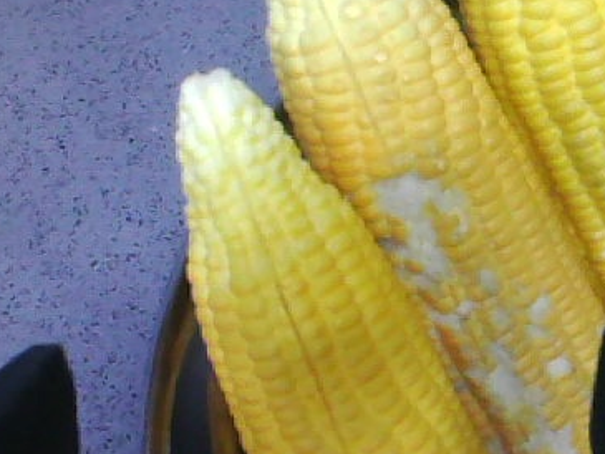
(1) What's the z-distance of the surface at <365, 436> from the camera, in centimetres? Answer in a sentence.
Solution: Measured from the camera, the surface at <365, 436> is 16.3 cm away.
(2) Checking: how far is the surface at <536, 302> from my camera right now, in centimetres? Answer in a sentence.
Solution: From where the picture was taken, the surface at <536, 302> is about 18.5 cm away.
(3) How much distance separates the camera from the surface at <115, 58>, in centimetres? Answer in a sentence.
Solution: The distance from the camera to the surface at <115, 58> is 37.2 cm.
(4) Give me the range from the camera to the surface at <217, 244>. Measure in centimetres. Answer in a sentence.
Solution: The camera sees the surface at <217, 244> at a depth of 15.9 cm.
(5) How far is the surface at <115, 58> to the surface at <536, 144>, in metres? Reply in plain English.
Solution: Straight-line distance, the surface at <115, 58> to the surface at <536, 144>: 0.238 m.
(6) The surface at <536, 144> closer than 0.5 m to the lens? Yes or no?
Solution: yes
